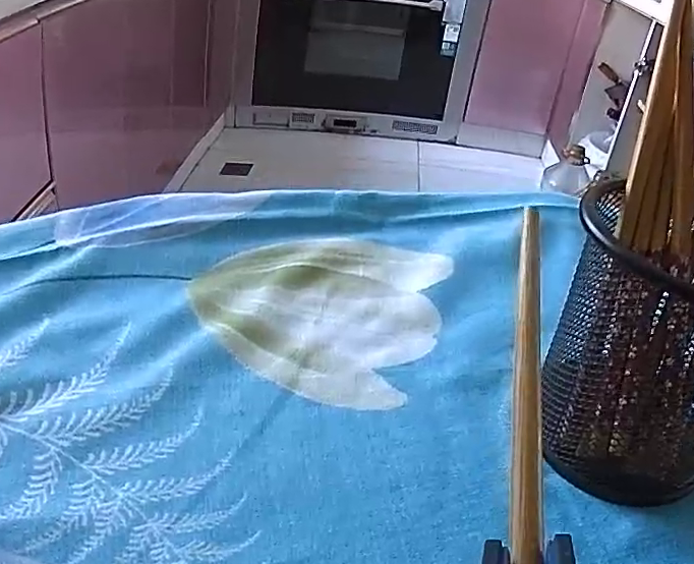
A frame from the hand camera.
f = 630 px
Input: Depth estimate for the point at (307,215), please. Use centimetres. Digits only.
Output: 35.8
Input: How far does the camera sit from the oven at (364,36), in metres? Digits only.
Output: 2.236
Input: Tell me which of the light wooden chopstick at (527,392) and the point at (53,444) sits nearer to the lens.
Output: light wooden chopstick at (527,392)
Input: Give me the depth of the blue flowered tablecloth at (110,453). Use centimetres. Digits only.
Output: 22.1
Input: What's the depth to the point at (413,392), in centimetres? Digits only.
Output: 25.5
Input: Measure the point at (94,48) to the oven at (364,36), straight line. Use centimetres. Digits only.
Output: 129.2
